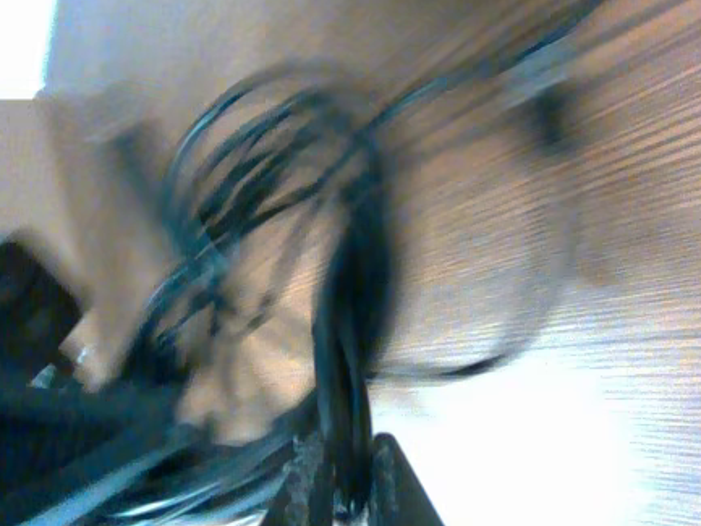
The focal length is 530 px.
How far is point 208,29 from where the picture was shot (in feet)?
0.985

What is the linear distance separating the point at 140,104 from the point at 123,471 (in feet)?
1.140

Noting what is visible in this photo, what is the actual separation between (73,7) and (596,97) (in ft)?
1.798

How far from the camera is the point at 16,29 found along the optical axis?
0.679 m

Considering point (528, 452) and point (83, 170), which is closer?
point (528, 452)

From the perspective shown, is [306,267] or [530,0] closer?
[530,0]

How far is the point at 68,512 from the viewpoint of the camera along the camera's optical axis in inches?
5.19

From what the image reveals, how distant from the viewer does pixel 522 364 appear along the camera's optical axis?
0.558 feet

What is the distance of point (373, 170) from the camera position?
0.694 feet

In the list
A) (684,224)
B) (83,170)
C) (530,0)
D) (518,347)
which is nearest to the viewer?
(684,224)

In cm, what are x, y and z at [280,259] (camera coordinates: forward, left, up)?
(27.8, 3.6, 0.2)

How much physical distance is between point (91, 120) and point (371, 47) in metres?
0.439

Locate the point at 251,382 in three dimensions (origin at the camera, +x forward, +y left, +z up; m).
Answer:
(0.331, 0.062, -0.075)

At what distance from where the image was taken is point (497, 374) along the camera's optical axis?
0.179 meters

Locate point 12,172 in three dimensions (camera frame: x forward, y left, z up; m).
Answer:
(0.797, 0.507, 0.136)

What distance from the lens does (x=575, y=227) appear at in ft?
0.482

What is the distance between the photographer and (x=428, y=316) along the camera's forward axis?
0.201 metres

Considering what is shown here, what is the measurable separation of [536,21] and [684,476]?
130mm

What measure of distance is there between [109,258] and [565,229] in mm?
536

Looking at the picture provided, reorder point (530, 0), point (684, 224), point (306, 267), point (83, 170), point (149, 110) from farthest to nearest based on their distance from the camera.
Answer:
point (83, 170) > point (149, 110) > point (306, 267) > point (530, 0) > point (684, 224)

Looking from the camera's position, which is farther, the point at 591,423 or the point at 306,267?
the point at 306,267

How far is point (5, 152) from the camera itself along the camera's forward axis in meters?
0.798

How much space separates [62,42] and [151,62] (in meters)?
0.279
